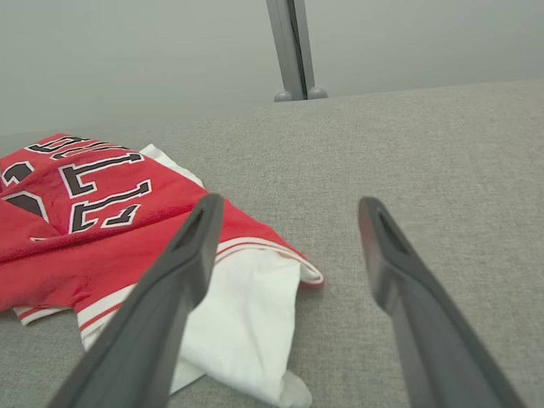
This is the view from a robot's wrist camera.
Q1. Tell me how far into the scene the point at 493,16 sits, measured from the camera. Give it in cm. Roughly is fine.
A1. The point at 493,16 sits about 52 centimetres away.

Q2. What's the depth to the point at 41,61? Give it in cm. Roughly is fine.
A2. The camera is 75 centimetres from the point at 41,61.

Q3. how far apart the point at 232,379 and the point at 276,116
Give it in cm. Roughly is fine.
A3. About 29 centimetres.

Q4. Check whether the distance from the camera to the point at 422,41 is below 80 centimetres. Reply YES or NO.
A4. YES

Q5. How far into the scene is the point at 218,351, counting from the camera? Give it in cm. Roughly is fine.
A5. Approximately 16 centimetres.

Q6. From the camera's viewpoint, is the point at 276,116 closer in than the point at 232,379? Reply YES or NO.
A6. NO

